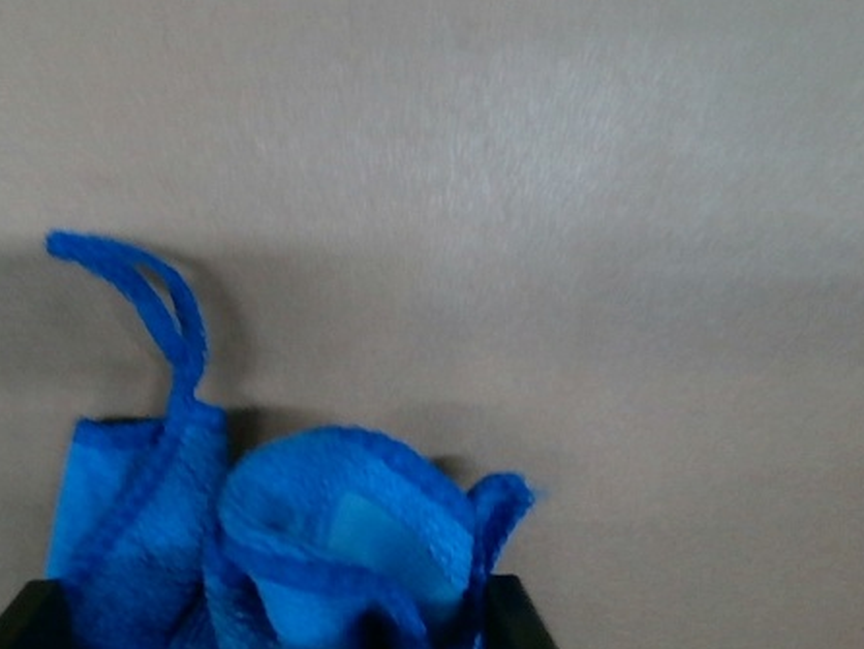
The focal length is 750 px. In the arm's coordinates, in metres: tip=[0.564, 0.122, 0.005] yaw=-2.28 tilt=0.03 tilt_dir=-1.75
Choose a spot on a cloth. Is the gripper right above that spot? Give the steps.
Cloth: at (277, 609)
Going straight down, the gripper lands at: (275, 595)
Offset right in the picture ≈ 0.003 m
Offset up in the picture ≈ 0.015 m
Picture right, in the arm's axes = (cos(yaw), sin(yaw)) = (cos(-2.28), sin(-2.28)) = (-0.651, -0.759)
Picture up, in the arm's axes = (-sin(yaw), cos(yaw)) = (0.759, -0.651)
Move = offset right * picture right + offset up * picture up = 0.003 * (-0.651, -0.759) + 0.015 * (0.759, -0.651) = (0.009, -0.012) m
Target = tip + move = (0.564, 0.122) + (0.009, -0.012) = (0.573, 0.110) m
Distance to move = sqrt(0.009^2 + (-0.012)^2) = 0.015 m
Lined up (within 0.02 m)? 0.015 < 0.02, so yes
